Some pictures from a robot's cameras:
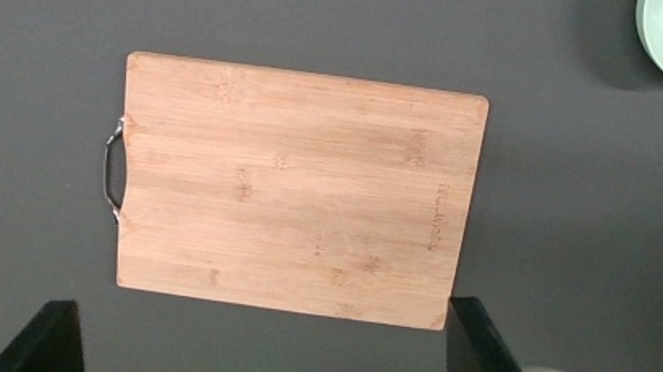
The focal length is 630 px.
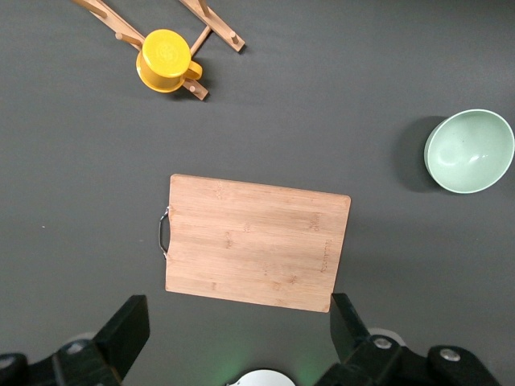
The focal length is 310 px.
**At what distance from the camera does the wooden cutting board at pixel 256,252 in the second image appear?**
593 mm.

